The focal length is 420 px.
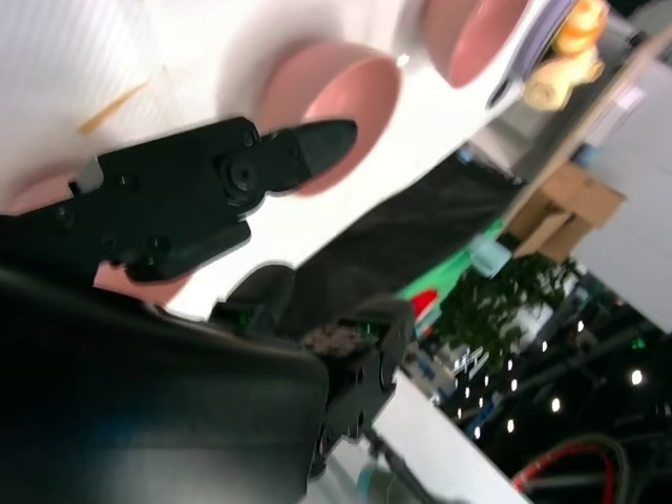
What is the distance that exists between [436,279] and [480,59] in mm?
614

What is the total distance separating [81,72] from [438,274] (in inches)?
33.48

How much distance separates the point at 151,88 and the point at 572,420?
575.6 cm

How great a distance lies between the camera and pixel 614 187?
177.2 cm

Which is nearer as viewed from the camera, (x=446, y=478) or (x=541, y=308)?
(x=446, y=478)

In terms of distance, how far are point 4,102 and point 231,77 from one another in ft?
0.416

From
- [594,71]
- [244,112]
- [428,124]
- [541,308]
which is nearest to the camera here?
[244,112]

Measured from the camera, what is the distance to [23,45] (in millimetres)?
174

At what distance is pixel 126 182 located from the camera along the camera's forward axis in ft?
0.246

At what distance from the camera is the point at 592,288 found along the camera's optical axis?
4640mm

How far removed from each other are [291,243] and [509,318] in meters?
3.142

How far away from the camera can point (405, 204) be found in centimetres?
96.8

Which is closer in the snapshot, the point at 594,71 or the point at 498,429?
the point at 594,71

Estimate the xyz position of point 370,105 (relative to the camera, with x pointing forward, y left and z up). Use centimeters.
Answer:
(34.8, -2.6, 12.6)

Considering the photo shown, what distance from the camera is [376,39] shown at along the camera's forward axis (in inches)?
14.15

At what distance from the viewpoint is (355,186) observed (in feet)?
1.803

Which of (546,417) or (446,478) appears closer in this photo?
(446,478)

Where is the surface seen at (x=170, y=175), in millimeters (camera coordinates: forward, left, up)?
(81, 33, 16)

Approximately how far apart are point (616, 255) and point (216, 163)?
7.609 feet

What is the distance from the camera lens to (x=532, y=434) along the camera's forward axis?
4971mm

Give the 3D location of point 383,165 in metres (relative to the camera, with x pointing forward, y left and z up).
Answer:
(0.568, -0.061, 0.123)

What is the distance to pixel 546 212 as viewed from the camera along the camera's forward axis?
1.776 metres

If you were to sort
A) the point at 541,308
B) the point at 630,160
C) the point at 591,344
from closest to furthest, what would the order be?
the point at 630,160
the point at 541,308
the point at 591,344
